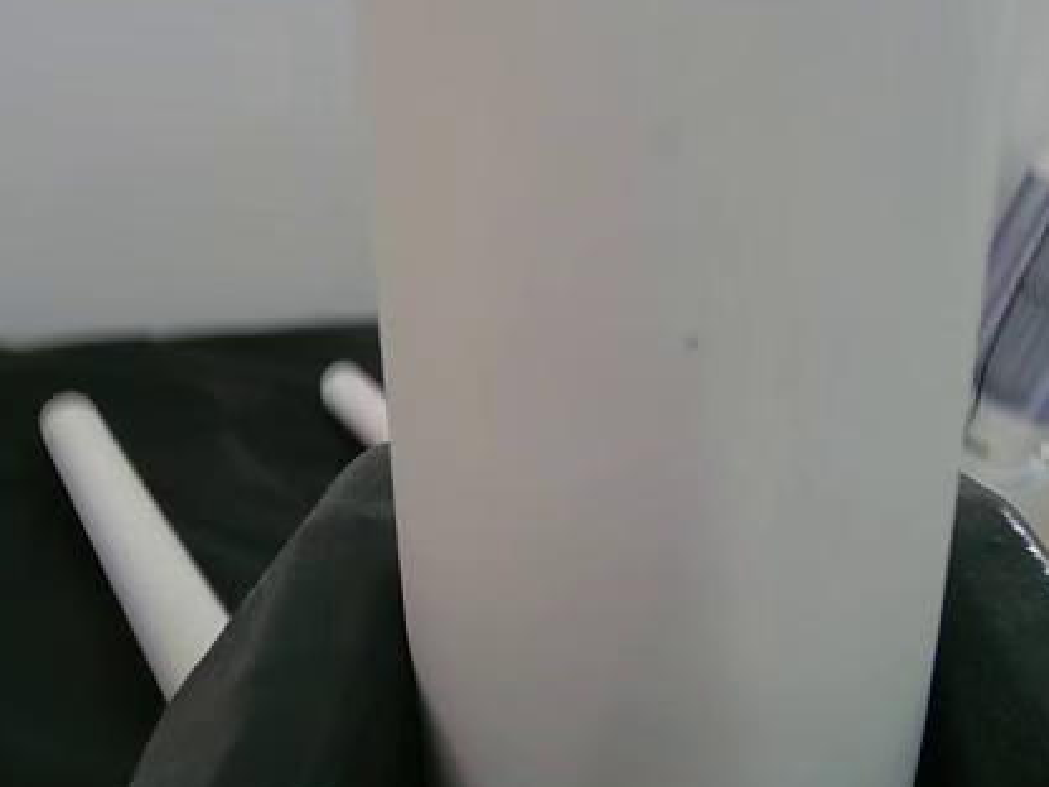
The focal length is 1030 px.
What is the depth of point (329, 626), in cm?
6.3
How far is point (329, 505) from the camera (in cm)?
7.6
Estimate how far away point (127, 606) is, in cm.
37.9
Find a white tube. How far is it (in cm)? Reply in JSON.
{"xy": [175, 614], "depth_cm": 36.8}
